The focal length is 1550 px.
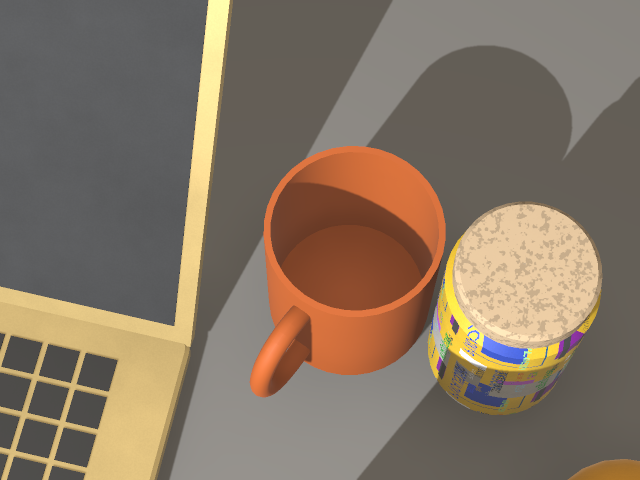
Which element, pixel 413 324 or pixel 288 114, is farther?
pixel 288 114

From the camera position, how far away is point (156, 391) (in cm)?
75.0

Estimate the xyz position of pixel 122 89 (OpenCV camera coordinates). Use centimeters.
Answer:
(-8.7, -6.6, 68.1)

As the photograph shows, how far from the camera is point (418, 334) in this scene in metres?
0.767

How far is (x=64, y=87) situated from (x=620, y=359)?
304 mm

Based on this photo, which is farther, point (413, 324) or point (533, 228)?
point (413, 324)

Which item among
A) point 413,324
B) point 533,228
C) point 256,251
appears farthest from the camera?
point 256,251

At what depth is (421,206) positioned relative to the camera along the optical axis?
71.8 centimetres

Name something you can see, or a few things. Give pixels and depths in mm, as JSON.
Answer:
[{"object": "mug", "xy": [347, 260], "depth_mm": 785}]

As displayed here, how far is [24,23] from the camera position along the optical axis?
67.1cm

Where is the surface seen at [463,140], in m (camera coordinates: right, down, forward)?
(0.075, -0.052, 0.812)

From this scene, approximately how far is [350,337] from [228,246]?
0.368ft

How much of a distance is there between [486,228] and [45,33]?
0.208m

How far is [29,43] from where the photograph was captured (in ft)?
2.220

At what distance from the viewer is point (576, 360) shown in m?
0.772

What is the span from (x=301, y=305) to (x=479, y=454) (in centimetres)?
13.5

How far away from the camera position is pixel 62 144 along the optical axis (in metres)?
0.704

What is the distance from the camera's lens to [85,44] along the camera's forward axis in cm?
67.2
